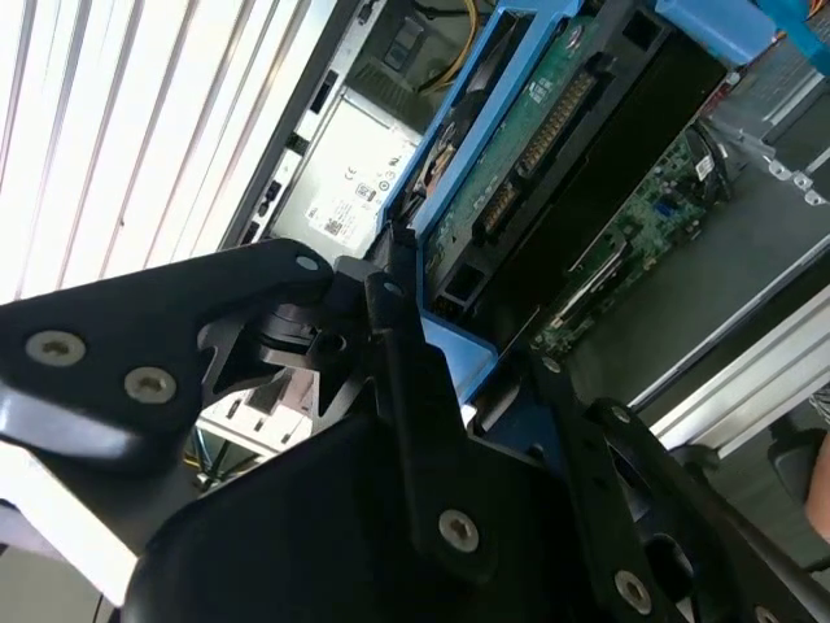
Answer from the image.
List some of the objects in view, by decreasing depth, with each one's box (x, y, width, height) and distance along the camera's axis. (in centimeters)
- green circuit board: [530, 134, 181, 224]; 48.2 cm
- green circuit board: [425, 17, 172, 258]; 12.6 cm

